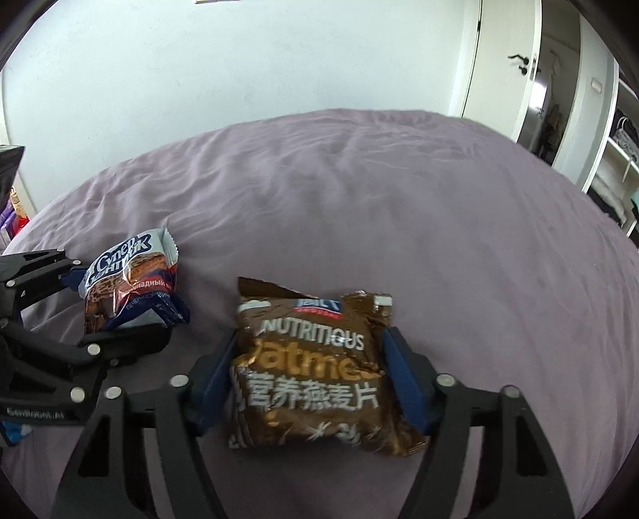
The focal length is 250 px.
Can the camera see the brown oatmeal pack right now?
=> Yes.
